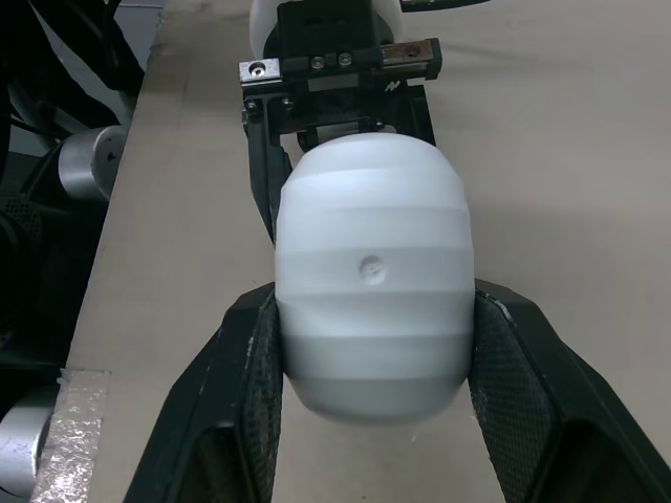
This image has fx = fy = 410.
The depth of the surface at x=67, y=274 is 0.300 metres.
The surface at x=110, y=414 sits 0.193 metres from the camera.
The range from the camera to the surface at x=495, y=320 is 0.076 metres.
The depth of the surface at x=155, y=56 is 0.261 metres.
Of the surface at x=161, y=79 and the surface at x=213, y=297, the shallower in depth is the surface at x=213, y=297.
